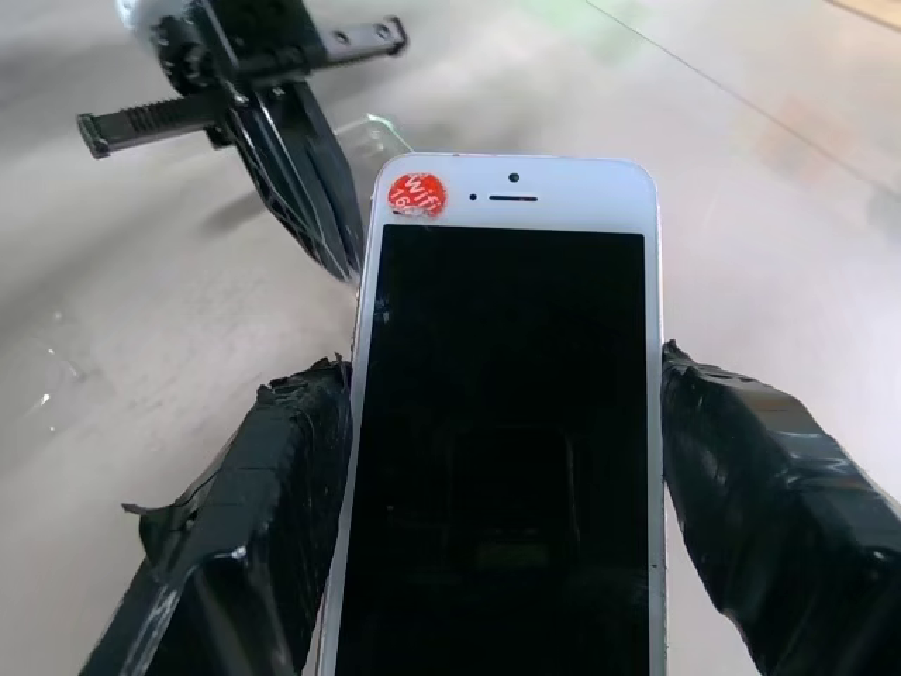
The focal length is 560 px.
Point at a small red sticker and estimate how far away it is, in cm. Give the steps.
Pixel: (414, 196)
Edges: (387, 192), (446, 196)
Apparent span = sqrt((446 - 387)**2 + (196 - 192)**2) = 59 px
Real span ~ 1.1 cm
Distance from the camera = focal length * real span / apparent span = 560 * 1.1 / 59 = 10.4 cm
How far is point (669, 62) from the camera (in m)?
0.278
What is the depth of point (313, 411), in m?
0.077
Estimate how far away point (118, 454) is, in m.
0.189
